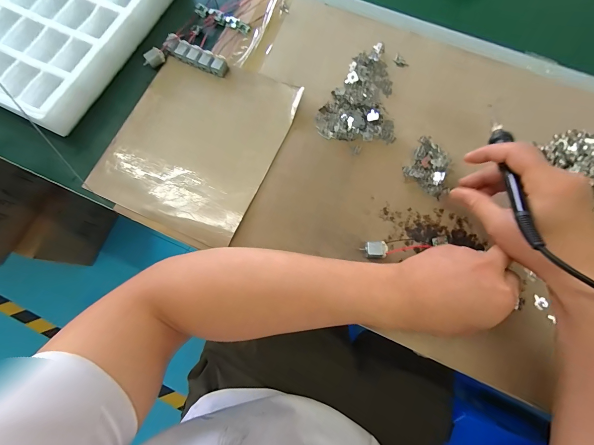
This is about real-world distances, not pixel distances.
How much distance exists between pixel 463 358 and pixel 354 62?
0.40 meters

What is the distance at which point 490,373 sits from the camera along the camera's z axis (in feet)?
1.05

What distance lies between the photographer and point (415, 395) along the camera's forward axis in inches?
18.34

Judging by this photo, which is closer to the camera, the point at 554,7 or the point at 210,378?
the point at 210,378

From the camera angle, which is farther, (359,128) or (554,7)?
(554,7)

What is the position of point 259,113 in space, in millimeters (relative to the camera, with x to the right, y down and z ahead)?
(-51, -146, 378)

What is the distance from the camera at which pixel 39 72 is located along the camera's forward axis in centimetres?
35.2

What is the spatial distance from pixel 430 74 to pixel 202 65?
0.32 metres

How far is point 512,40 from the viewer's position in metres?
0.99

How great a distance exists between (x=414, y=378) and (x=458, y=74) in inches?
18.77

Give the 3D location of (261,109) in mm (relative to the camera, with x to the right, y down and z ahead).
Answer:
(-47, -152, 378)

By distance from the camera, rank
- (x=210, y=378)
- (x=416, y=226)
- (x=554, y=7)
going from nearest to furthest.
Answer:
(x=416, y=226) < (x=210, y=378) < (x=554, y=7)

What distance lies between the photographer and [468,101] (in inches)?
14.74

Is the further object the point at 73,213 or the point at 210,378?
the point at 73,213

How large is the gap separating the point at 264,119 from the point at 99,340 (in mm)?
302

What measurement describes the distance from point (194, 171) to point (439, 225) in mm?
313

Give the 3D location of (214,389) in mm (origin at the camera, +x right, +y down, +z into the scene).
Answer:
(-126, 255, 428)

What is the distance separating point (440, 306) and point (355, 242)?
0.383ft

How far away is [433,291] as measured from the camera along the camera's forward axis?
255mm

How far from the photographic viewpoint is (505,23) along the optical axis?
0.96m

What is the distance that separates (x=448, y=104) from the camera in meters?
0.38

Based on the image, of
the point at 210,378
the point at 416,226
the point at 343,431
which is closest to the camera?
the point at 416,226

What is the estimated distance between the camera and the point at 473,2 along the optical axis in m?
0.96
